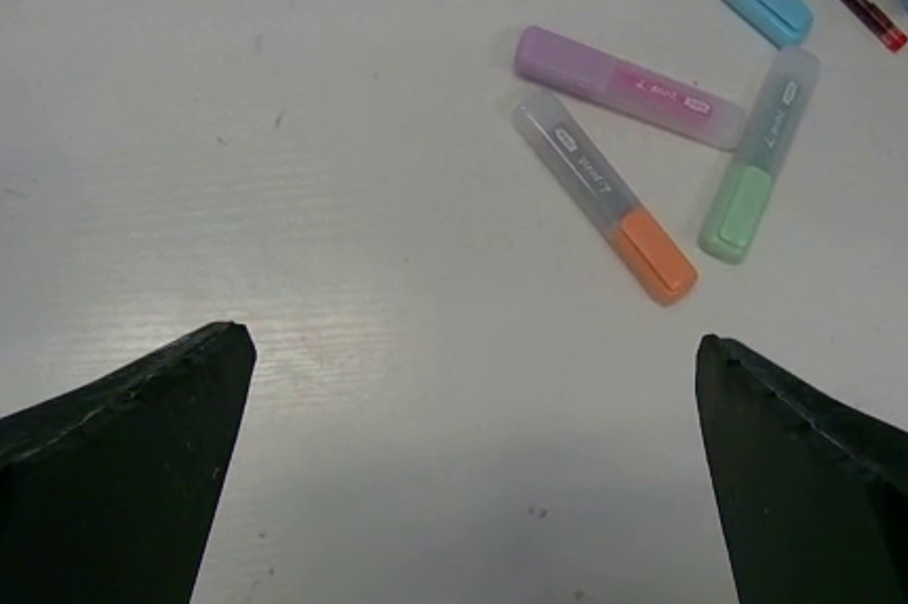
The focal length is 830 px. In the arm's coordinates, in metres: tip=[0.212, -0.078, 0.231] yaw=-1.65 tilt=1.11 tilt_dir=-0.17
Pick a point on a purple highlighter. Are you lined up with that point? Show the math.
Purple highlighter: at (628, 87)
Going straight down, the gripper lands at: (399, 404)
Gap right in the picture ≈ 0.102 m
Gap up in the picture ≈ 0.150 m
Picture right, in the arm's axes = (cos(yaw), sin(yaw)) = (cos(-1.65), sin(-1.65)) = (-0.079, -0.997)
Picture up, in the arm's axes = (-sin(yaw), cos(yaw)) = (0.997, -0.079)
Move = gap right × picture right + gap up × picture up = 0.102 × (-0.079, -0.997) + 0.150 × (0.997, -0.079) = (0.141, -0.114) m
Target = tip + move = (0.212, -0.078) + (0.141, -0.114) = (0.353, -0.192) m
Length of the move = √(0.141² + (-0.114)²) = 0.181 m
Lined up (within 0.02 m)? 0.181 ≥ 0.02, so no
